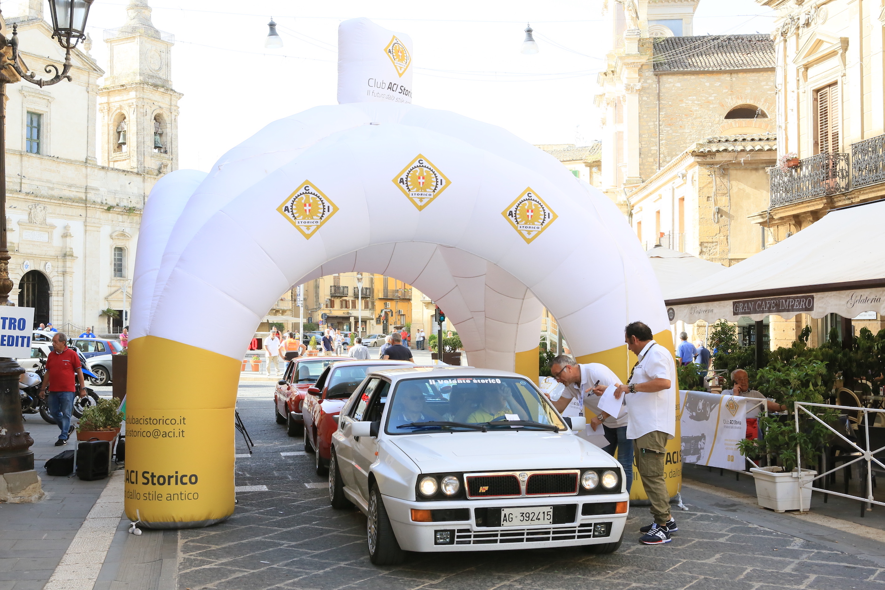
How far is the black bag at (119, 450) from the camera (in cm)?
1143.8
